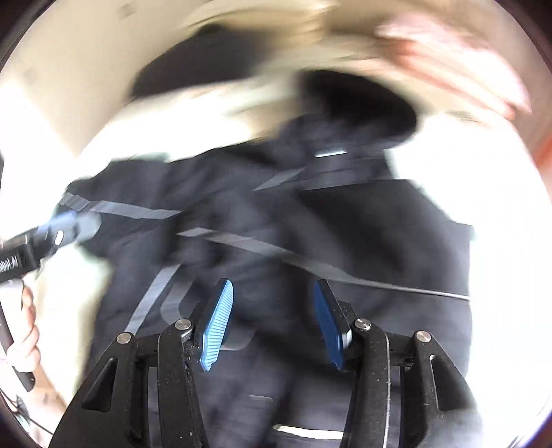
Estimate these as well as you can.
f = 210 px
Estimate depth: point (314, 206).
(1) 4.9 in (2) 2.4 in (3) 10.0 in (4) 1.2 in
(3) 10.0 in

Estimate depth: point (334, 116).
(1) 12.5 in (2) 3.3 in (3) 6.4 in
(1) 12.5 in

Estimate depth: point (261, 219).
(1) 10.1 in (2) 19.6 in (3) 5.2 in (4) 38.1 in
(1) 10.1 in

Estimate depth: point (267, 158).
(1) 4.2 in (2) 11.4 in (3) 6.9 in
(2) 11.4 in

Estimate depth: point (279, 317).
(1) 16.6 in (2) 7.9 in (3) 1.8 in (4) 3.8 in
(2) 7.9 in

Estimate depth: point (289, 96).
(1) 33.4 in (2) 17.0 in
(2) 17.0 in

